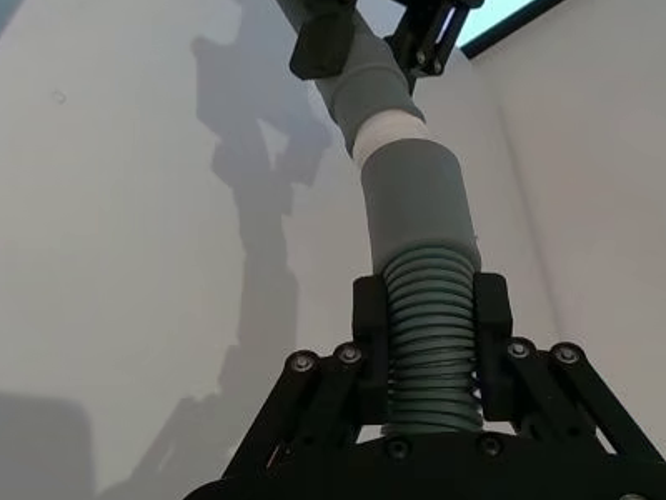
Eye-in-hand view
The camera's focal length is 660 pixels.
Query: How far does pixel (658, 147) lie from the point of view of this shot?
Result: About 61 cm
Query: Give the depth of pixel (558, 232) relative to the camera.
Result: About 66 cm
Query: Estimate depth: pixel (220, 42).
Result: About 34 cm
